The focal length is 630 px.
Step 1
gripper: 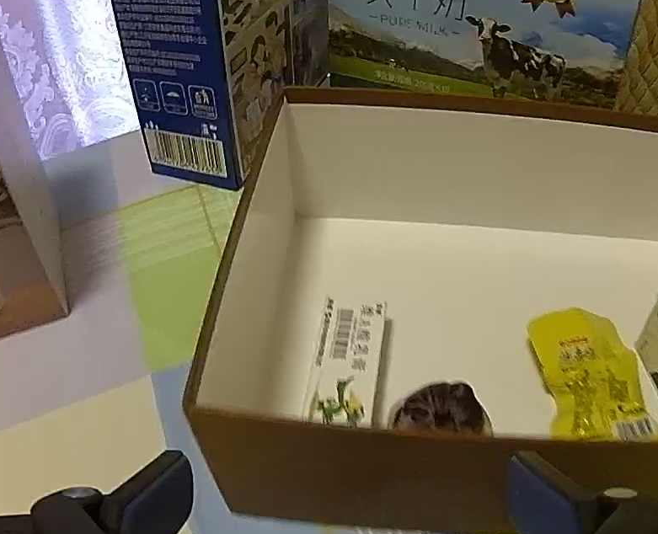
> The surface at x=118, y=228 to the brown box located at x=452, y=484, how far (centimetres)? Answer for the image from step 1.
34.3
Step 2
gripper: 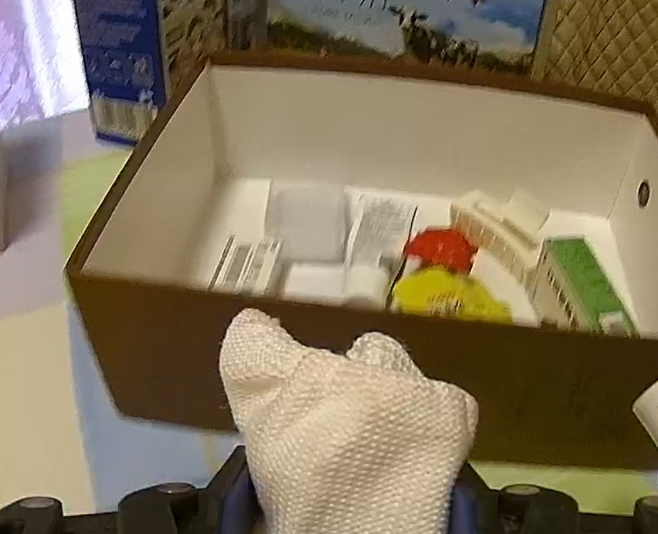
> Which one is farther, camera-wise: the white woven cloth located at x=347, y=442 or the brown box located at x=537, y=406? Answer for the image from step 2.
brown box
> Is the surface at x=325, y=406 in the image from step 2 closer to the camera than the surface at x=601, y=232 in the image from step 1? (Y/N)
Y
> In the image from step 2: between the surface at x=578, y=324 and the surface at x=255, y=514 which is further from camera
surface at x=578, y=324
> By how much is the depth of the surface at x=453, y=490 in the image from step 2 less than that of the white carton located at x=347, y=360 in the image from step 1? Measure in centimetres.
24.3
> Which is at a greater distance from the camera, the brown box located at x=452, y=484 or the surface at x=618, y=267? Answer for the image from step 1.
surface at x=618, y=267
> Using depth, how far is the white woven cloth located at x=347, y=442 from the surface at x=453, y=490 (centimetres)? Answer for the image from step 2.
2.4
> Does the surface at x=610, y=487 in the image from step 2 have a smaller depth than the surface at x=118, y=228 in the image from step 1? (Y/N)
Y
